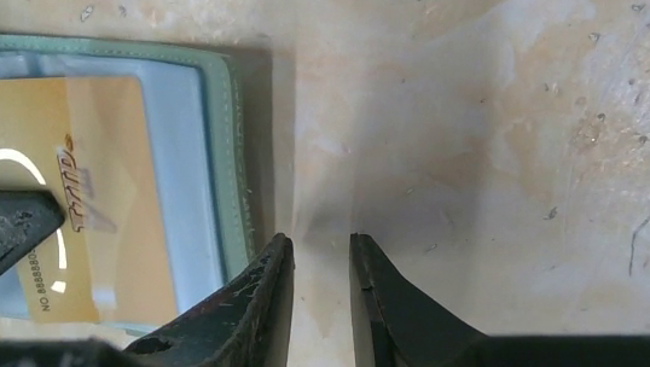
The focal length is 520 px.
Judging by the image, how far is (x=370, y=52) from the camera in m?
0.132

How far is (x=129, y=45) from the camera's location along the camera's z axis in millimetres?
153

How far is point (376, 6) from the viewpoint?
0.128 metres

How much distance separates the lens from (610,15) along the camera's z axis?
0.368ft

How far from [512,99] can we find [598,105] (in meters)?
0.019

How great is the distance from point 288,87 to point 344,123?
18 mm

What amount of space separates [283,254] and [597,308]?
0.084 meters

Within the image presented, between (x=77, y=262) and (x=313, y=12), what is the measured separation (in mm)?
115

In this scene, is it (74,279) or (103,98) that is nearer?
(103,98)

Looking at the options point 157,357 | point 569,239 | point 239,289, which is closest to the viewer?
point 157,357

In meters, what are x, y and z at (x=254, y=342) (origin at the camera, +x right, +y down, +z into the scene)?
(-0.011, 0.025, 0.085)

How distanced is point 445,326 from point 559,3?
7.9 centimetres

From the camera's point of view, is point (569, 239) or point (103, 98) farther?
point (103, 98)

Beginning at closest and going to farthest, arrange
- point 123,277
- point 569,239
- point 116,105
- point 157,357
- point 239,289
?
1. point 157,357
2. point 239,289
3. point 569,239
4. point 116,105
5. point 123,277

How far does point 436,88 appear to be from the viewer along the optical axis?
13.0 cm

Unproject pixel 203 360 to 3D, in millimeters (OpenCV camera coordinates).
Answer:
(-14, 21, 62)

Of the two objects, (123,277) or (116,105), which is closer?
(116,105)

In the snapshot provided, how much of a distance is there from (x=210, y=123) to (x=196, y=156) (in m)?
0.011

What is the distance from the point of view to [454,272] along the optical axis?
0.477ft

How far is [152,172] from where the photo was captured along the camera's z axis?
15.7 cm

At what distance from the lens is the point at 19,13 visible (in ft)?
0.534

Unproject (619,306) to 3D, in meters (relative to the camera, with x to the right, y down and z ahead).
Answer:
(0.076, 0.032, 0.134)

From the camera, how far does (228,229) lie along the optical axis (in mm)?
157
